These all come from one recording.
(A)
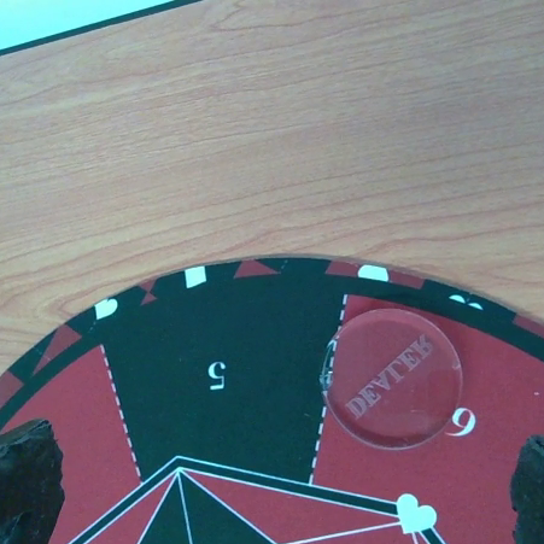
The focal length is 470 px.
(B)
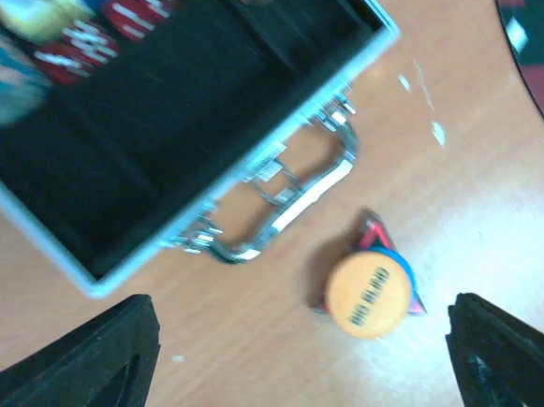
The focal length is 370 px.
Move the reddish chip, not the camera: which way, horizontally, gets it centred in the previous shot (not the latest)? left
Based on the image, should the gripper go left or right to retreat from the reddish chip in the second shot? right
